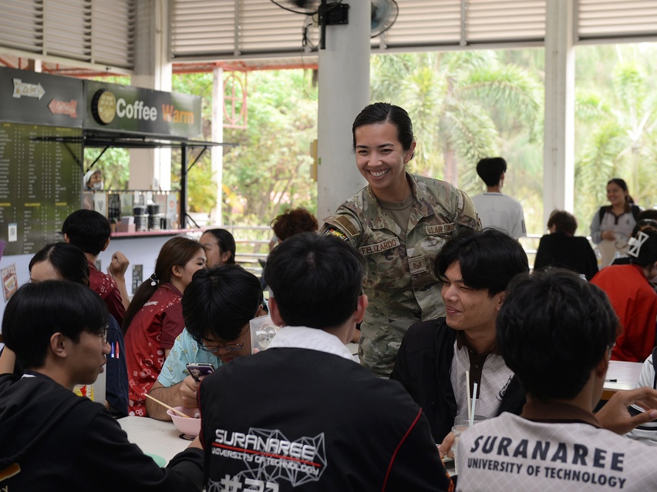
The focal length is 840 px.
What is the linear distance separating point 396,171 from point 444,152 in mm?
20124

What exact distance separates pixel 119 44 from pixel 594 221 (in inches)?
272

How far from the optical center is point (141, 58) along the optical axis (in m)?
11.8

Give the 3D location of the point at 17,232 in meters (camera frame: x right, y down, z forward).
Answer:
(-2.86, -0.12, 7.82)

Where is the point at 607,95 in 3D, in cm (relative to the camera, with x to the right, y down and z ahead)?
(858, -466, 2583)

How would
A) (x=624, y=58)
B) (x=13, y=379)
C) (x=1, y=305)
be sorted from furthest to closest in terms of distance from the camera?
(x=624, y=58), (x=1, y=305), (x=13, y=379)

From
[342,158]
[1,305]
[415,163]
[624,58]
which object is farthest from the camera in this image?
[624,58]

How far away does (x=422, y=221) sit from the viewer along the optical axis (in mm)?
3202

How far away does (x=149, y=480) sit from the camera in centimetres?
188

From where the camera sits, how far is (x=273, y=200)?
24.0m

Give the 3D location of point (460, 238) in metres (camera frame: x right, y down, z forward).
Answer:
(0.40, -0.02, 2.54)

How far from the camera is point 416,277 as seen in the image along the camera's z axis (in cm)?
316

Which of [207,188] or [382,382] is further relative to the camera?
[207,188]

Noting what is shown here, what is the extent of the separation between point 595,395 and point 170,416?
1470 millimetres

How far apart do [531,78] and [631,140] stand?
3.02 meters

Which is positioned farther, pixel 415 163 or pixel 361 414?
pixel 415 163

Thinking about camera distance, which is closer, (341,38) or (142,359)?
(142,359)

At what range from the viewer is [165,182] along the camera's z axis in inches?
467

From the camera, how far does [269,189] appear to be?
78.2ft

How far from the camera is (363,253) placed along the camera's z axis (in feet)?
10.3

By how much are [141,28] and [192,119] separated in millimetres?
2350

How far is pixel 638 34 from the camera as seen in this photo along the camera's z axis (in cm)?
950

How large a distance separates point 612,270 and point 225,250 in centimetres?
218
